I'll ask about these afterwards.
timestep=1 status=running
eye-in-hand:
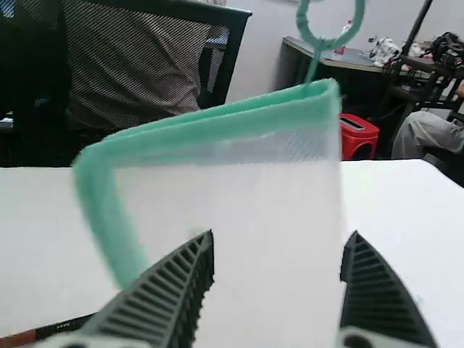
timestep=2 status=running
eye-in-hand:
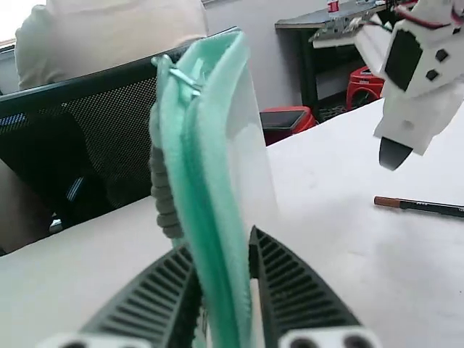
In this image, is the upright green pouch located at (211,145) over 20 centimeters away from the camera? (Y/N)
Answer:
N.
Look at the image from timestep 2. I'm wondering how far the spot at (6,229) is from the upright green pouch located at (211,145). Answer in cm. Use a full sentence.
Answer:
The distance from the upright green pouch located at (211,145) to the spot at (6,229) is 110.4 centimeters.
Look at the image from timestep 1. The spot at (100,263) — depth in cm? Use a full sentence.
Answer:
From where the picture was taken, the spot at (100,263) is about 33.9 centimeters away.
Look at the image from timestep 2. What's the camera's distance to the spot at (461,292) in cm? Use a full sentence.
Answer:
The distance between the lens and the spot at (461,292) is 24.4 centimeters.
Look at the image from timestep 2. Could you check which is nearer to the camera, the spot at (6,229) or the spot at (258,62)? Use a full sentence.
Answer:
Of the spot at (6,229) and the spot at (258,62), the camera is closer to the spot at (6,229).
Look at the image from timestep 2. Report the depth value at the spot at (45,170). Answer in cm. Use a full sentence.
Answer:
The camera sees the spot at (45,170) at a depth of 59.8 centimeters.
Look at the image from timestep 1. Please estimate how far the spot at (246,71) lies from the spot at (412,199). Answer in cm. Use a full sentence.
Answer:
distance from the spot at (246,71) to the spot at (412,199) is roughly 187.4 centimeters
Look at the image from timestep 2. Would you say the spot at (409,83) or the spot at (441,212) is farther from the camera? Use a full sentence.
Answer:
For the spot at (409,83) versus the spot at (441,212), the deeper object is the spot at (441,212).
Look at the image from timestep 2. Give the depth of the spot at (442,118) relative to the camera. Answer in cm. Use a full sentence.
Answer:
Looking through the camera, the spot at (442,118) is about 23.3 centimeters away.
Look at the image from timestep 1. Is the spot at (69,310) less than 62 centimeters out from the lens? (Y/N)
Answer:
Y.
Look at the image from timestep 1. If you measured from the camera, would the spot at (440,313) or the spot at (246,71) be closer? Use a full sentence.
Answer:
Comparing how far the spot at (440,313) and the spot at (246,71) are from the camera, the nearer is the spot at (440,313).
